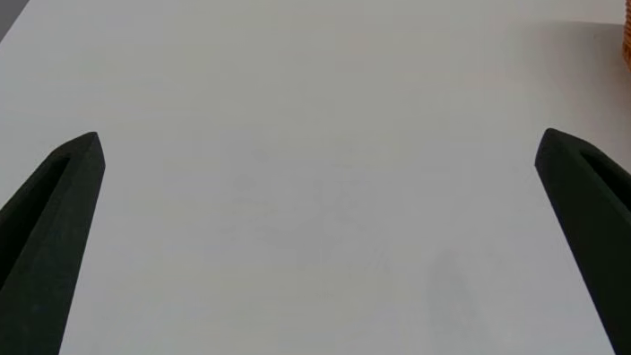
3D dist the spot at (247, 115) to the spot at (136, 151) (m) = 0.08
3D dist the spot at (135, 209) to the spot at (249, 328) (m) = 0.11
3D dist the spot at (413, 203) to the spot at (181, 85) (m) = 0.19
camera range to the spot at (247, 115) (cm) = 41
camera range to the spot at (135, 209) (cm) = 35
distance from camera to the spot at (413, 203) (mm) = 374
